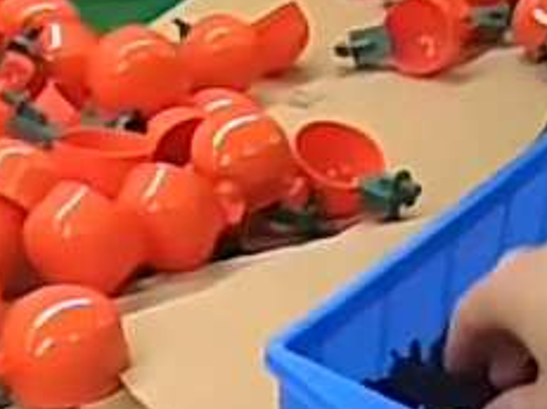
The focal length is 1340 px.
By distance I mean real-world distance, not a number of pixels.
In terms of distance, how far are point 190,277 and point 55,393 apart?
5.56 inches

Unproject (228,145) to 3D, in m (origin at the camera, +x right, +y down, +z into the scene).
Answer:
(-0.028, -0.036, 0.843)

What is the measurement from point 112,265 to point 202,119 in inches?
6.03

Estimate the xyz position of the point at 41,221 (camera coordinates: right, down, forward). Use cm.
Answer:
(-12.7, 1.0, 75.0)

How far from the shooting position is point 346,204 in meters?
0.883

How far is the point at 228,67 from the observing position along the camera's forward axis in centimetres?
104.8

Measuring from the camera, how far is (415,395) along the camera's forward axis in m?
0.506

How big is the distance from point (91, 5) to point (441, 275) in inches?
39.36

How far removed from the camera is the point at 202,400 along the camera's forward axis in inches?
26.24

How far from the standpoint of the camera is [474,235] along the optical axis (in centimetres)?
54.9

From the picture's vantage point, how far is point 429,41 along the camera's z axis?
1.111m

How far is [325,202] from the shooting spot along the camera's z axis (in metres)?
0.884

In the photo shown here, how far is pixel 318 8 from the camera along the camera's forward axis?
132.9 centimetres

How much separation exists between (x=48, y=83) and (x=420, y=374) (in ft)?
1.610

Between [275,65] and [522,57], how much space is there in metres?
0.213

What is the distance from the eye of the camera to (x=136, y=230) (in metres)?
0.762

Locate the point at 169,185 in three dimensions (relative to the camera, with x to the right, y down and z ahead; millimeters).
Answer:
(-60, -11, 783)
